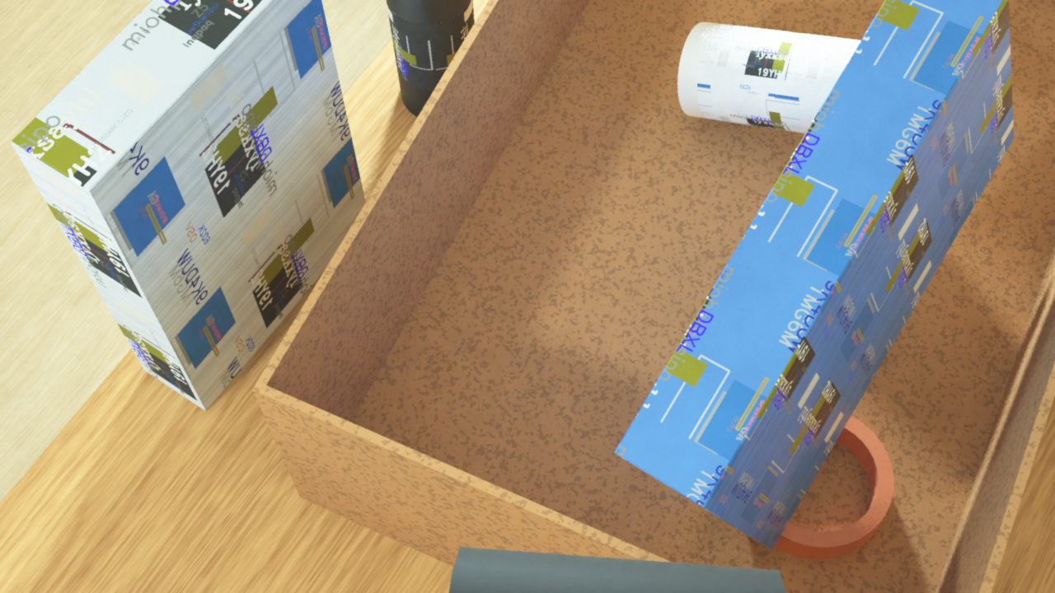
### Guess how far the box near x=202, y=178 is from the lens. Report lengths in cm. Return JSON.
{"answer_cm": 81.7}

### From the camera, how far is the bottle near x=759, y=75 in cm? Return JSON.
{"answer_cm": 99.3}

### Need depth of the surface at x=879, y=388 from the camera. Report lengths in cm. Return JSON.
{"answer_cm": 97.1}

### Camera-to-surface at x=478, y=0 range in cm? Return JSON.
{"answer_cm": 113.8}

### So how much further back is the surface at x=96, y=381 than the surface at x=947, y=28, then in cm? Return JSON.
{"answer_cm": 116.0}

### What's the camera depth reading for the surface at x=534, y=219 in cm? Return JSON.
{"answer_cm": 103.8}

